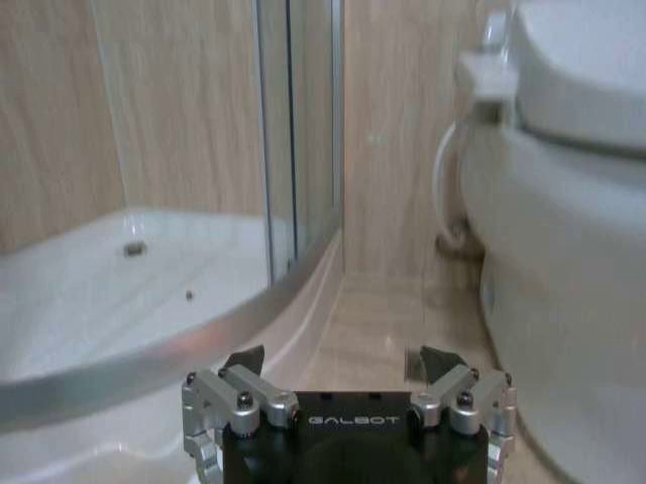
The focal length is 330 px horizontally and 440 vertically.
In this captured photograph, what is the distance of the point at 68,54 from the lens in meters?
1.04

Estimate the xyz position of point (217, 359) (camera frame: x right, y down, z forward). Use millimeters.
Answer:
(-194, 149, 580)

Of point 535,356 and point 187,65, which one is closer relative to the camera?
point 535,356

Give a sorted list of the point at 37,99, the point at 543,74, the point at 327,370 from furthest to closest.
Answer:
the point at 37,99 > the point at 327,370 > the point at 543,74

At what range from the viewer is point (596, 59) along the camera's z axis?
0.39m

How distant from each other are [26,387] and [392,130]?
35.87 inches

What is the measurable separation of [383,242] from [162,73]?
85.2cm

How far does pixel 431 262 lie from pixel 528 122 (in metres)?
0.61

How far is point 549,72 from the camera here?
0.42 m

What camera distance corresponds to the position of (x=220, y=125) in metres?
1.09

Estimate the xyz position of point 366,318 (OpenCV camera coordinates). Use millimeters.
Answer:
(112, 147, 911)

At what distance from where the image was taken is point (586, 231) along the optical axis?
15.52 inches

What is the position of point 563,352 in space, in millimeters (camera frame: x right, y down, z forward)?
(353, 117, 485)

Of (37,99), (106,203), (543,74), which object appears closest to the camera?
(543,74)

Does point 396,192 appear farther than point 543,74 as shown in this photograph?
Yes

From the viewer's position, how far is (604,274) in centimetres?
39.2

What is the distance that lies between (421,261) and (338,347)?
1.308 feet

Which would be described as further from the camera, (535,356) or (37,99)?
(37,99)

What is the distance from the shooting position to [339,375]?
741mm

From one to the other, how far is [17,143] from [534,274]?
1273 mm

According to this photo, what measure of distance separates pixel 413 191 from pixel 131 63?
1.00 m

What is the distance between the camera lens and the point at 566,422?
19.99 inches

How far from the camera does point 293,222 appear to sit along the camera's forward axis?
2.350 feet
